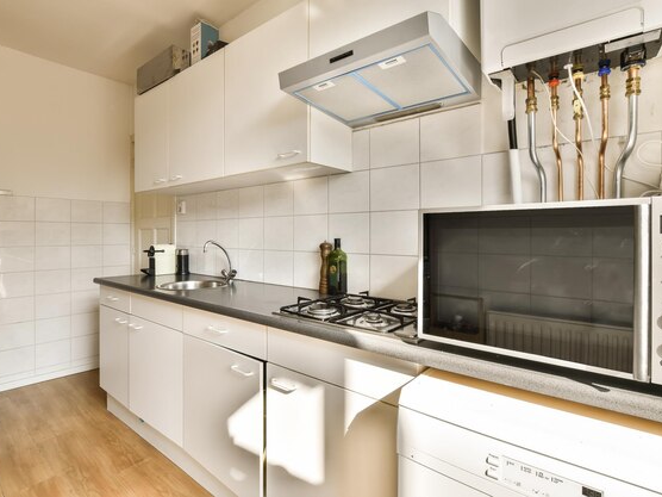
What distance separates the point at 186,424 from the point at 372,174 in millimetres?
1422

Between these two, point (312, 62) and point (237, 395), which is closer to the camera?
point (312, 62)

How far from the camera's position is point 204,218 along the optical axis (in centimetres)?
248

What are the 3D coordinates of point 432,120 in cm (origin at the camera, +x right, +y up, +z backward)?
(40, 51, -145)

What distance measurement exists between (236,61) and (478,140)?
3.88ft

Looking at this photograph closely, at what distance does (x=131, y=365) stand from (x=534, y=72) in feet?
7.38

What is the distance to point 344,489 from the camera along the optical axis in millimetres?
1092

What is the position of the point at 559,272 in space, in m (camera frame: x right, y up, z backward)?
(0.49, -0.05, -0.80)

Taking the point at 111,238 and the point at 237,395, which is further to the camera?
the point at 111,238

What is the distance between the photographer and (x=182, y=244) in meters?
2.67

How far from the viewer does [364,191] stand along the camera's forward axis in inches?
64.5

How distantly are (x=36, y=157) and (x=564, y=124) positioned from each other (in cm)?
341

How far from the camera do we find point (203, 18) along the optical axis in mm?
2228

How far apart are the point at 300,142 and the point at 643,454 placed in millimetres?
1327

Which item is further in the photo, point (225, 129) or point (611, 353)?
point (225, 129)

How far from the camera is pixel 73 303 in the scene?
9.56 ft

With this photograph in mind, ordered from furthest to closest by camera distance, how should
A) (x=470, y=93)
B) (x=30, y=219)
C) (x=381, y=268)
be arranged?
(x=30, y=219), (x=381, y=268), (x=470, y=93)

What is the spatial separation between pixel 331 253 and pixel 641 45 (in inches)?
47.6

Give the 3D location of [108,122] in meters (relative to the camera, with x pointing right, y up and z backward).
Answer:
(-1.97, 1.12, -3.10)

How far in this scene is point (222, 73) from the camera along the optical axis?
1.80 m

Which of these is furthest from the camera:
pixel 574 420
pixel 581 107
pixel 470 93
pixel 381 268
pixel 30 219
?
pixel 30 219

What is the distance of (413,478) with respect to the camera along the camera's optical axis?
0.80m

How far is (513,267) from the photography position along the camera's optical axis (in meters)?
0.87
